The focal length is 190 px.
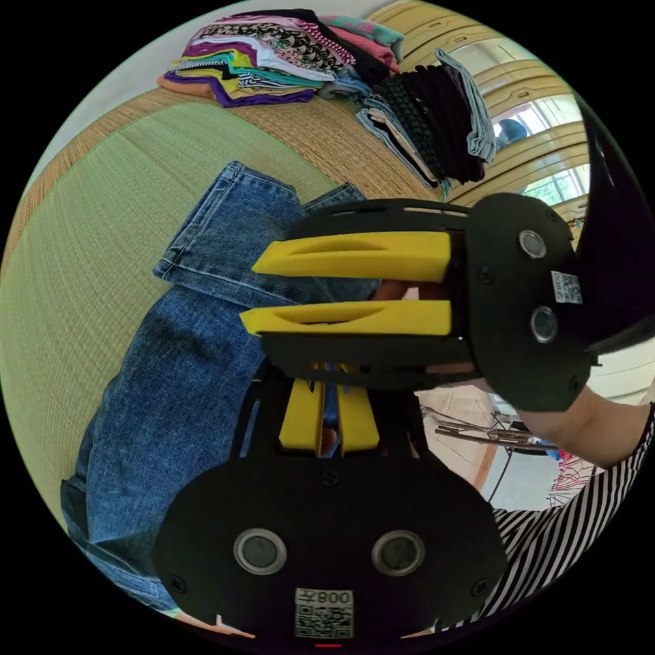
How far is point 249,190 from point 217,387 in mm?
265

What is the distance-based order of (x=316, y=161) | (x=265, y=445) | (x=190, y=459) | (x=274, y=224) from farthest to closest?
(x=316, y=161) → (x=274, y=224) → (x=190, y=459) → (x=265, y=445)

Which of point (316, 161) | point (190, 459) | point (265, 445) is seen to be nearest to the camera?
point (265, 445)

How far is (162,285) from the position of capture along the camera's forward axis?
0.184 meters

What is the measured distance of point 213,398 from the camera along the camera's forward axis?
190mm

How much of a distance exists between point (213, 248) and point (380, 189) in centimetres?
47.3

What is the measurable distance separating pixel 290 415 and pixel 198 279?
0.618ft

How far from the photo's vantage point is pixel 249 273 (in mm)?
202

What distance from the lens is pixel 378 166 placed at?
1.514ft

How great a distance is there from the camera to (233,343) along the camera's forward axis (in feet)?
0.686

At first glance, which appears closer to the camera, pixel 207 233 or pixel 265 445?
pixel 265 445

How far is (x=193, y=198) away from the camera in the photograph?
0.208 m

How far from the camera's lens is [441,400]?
63.81 inches

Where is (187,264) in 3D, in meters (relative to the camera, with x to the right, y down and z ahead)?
(-0.159, -0.076, 0.169)

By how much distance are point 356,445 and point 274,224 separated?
277 millimetres

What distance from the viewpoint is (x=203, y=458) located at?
17.1 centimetres

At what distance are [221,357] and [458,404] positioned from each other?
7.680 ft

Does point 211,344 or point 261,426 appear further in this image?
point 211,344

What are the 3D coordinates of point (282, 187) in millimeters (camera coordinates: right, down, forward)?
(-74, -222, 237)

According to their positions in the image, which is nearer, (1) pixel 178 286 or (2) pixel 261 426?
(2) pixel 261 426

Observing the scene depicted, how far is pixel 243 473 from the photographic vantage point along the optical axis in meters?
0.046

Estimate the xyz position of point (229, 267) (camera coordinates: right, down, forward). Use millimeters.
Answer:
(-115, -75, 193)

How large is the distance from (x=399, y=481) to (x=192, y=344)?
0.741ft
